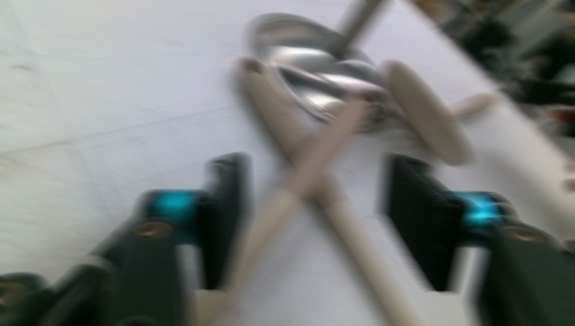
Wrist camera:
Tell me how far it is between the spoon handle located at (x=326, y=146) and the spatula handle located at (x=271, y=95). ~0.049 metres
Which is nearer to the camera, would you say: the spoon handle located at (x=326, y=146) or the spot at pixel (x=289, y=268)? the spot at pixel (x=289, y=268)
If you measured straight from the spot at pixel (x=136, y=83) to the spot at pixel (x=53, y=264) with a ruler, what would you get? ~0.101 metres
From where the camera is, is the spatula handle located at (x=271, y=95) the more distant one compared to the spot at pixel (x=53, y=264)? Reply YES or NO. YES
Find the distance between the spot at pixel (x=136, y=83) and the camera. ~0.165 metres
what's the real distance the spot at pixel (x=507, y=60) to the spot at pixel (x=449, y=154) ~3.434 metres
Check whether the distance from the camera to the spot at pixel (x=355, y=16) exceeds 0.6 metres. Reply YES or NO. NO
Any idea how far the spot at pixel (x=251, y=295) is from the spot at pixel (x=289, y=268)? ~0.024 metres
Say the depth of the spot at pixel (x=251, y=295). ~0.129 metres
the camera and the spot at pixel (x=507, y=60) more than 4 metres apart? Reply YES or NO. NO
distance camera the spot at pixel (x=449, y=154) ~0.211 metres
